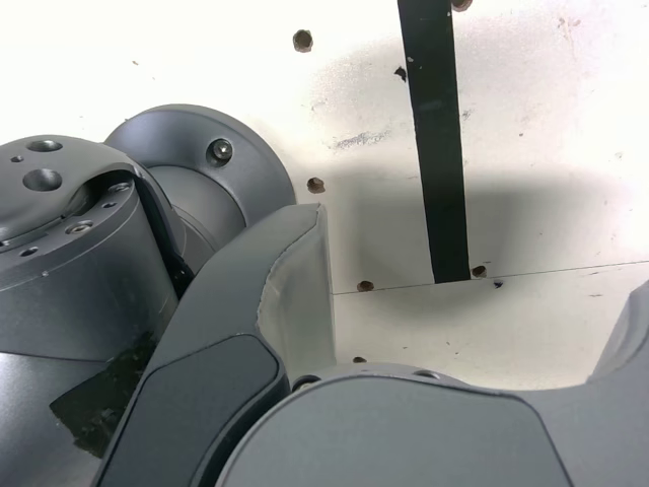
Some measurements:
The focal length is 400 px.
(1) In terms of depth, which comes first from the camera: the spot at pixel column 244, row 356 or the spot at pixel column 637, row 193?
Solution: The spot at pixel column 244, row 356.
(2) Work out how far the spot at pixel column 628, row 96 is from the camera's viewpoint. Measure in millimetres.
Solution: 165 millimetres.
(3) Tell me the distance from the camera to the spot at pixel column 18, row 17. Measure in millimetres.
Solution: 174 millimetres.
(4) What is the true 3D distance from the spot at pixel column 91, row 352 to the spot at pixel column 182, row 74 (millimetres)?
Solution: 131 millimetres.
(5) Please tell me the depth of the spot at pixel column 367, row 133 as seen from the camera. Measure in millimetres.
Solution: 185 millimetres.
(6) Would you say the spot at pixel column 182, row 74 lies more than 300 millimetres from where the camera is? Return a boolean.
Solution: False
